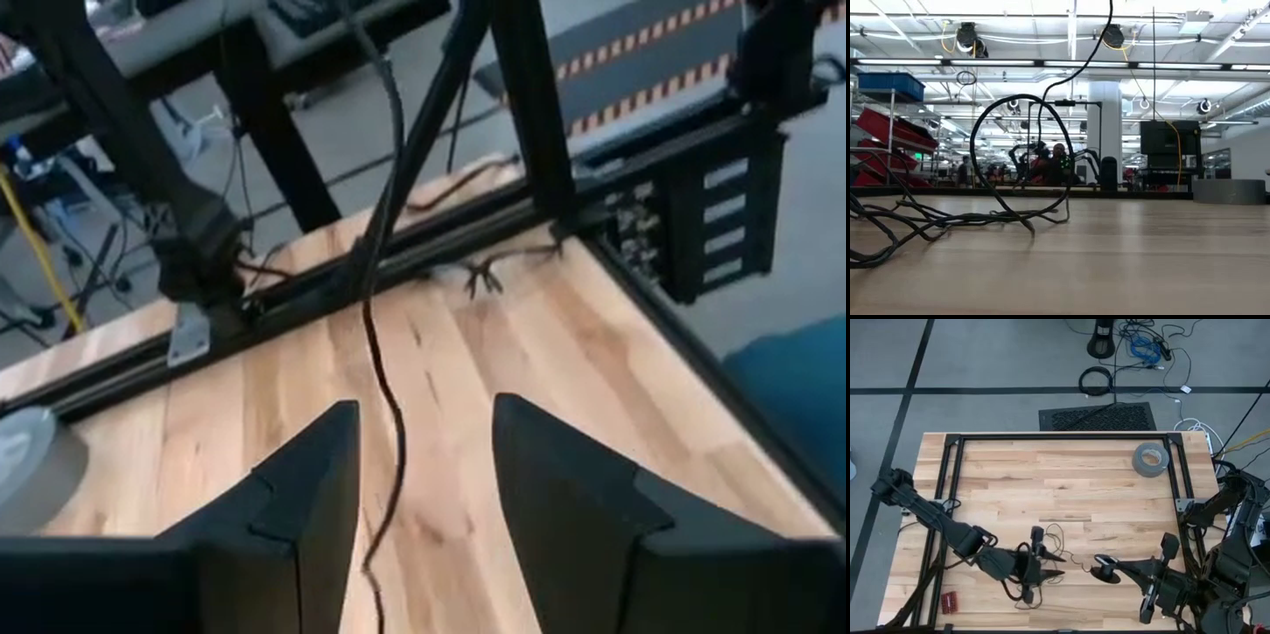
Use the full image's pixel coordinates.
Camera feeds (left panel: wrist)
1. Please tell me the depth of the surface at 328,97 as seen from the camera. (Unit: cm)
About 334.2 centimeters.
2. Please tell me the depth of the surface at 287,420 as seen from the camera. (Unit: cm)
About 51.8 centimeters.
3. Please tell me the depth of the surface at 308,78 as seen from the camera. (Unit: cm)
About 87.8 centimeters.
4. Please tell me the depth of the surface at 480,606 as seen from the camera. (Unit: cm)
About 35.1 centimeters.
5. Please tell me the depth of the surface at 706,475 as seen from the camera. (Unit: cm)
About 36.9 centimeters.
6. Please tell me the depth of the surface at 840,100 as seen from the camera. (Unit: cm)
About 182.5 centimeters.
